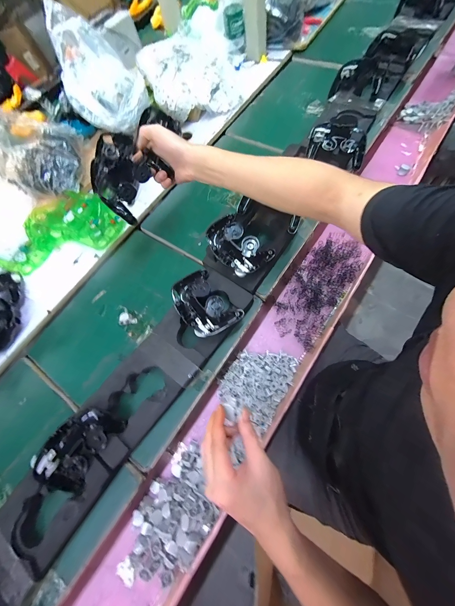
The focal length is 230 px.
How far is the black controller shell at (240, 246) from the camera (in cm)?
48.7
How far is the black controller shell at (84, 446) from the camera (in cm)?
38.5
